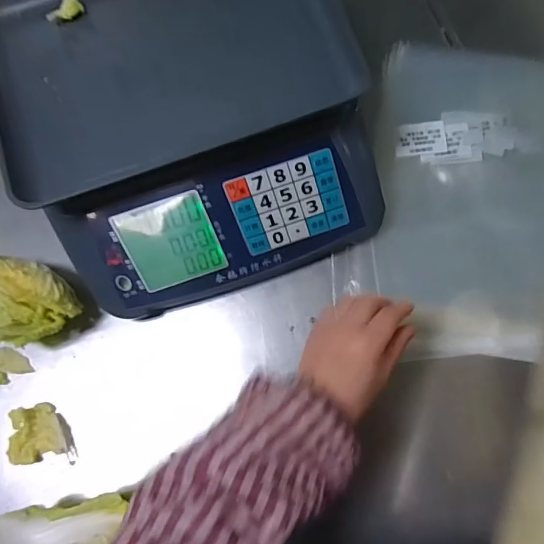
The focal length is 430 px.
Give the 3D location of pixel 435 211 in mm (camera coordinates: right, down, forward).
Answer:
(193, -71, 483)

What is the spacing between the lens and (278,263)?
468mm

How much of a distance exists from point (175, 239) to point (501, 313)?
362 millimetres

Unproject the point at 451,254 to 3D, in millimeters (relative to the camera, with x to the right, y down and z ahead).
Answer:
(211, -21, 474)

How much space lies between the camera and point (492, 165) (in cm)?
47.7

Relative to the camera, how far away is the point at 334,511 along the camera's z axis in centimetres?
43.6

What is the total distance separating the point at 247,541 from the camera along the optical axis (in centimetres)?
25.5

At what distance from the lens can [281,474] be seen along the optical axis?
279mm

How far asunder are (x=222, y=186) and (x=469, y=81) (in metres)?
0.33

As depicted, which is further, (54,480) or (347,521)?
(54,480)

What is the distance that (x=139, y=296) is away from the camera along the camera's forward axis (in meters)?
0.47

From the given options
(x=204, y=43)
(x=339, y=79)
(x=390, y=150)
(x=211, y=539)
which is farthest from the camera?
(x=390, y=150)

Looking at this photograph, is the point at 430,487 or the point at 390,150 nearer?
the point at 430,487

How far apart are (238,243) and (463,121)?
1.003 ft

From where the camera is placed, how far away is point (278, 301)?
0.49 meters

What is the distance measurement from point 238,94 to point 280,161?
7.6cm

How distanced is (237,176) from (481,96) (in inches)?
12.52

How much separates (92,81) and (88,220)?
0.13 meters

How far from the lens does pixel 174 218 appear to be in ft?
1.46

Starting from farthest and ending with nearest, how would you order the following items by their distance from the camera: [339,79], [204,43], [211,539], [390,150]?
[390,150], [204,43], [339,79], [211,539]

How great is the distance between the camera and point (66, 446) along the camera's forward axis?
48.2 centimetres

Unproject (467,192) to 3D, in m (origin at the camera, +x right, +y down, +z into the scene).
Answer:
(0.233, -0.094, 0.482)
